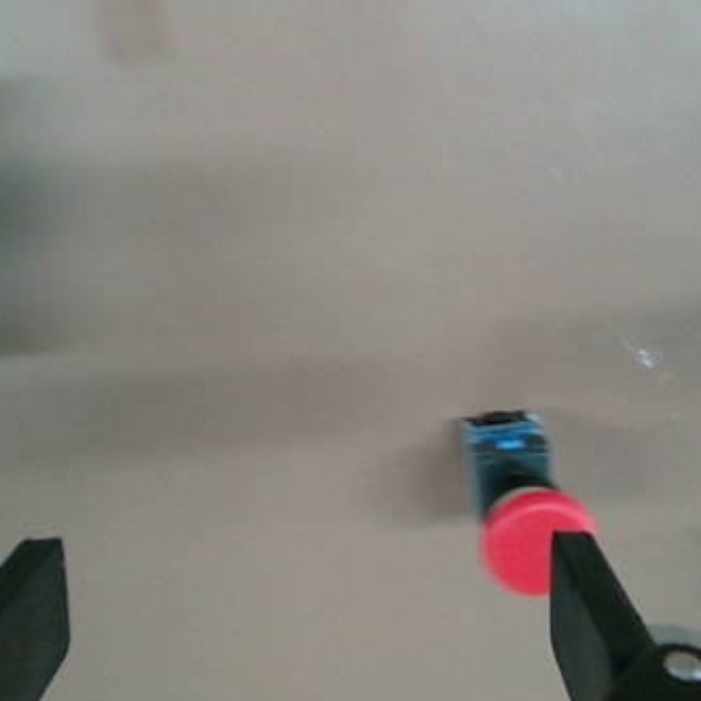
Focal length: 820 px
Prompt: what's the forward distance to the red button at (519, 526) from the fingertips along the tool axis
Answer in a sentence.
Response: The red button at (519, 526) lies ahead of the gripper tips, along the gripper axis, by 10.6 cm.

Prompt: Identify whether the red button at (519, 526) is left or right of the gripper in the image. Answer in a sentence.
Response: To bring the tool in line with the red button at (519, 526), nudge it right.

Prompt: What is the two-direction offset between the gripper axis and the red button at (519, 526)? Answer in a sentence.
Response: To center the red button at (519, 526) on the tool axis, the gripper moves 6.2 cm to the right and 4.1 cm down.

